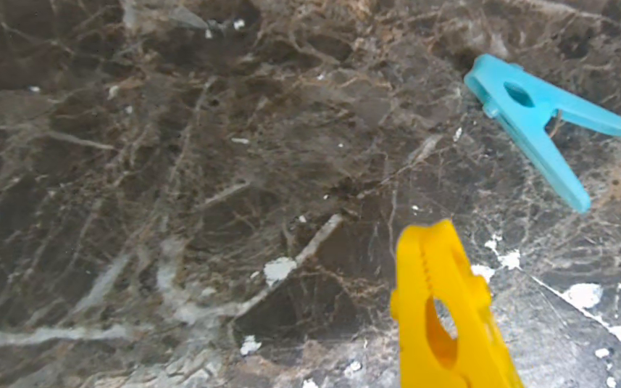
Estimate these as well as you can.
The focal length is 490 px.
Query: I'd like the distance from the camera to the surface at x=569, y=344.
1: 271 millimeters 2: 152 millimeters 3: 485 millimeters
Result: 2
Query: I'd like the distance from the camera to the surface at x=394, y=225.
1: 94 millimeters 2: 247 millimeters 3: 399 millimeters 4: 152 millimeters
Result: 4
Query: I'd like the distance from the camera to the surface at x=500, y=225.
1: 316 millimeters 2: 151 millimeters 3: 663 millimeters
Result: 2
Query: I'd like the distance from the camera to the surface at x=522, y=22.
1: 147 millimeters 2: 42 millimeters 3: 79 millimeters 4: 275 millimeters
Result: 1
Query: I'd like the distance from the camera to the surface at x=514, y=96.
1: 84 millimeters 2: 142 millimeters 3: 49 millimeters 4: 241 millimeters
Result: 2
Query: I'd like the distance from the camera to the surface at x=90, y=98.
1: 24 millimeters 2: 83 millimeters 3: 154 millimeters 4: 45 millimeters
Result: 3
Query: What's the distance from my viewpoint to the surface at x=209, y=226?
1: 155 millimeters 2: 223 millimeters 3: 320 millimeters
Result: 1
